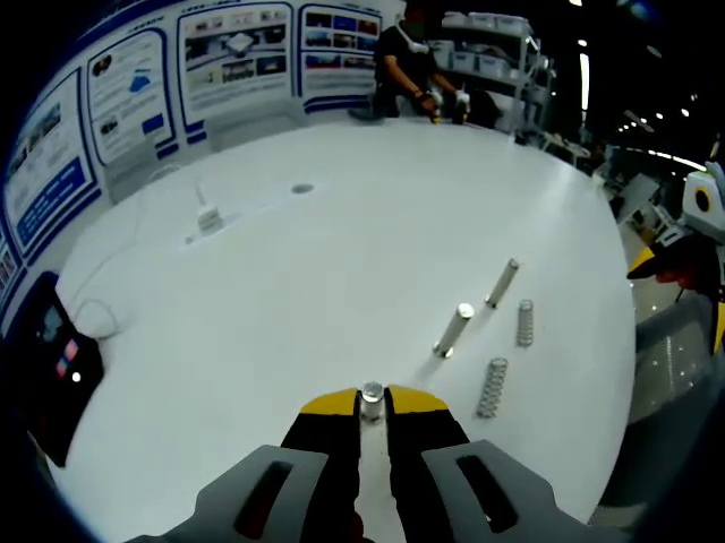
Between the surface at (276, 388) and the surface at (508, 103), the distance is two thousand nine hundred ninety-seven millimetres.
A string stretched from the surface at (492, 127) to the surface at (177, 164) would measure two thousand seven hundred forty-four millimetres.
Checking the surface at (177, 164) against the surface at (540, 196), the one with less depth is the surface at (540, 196).
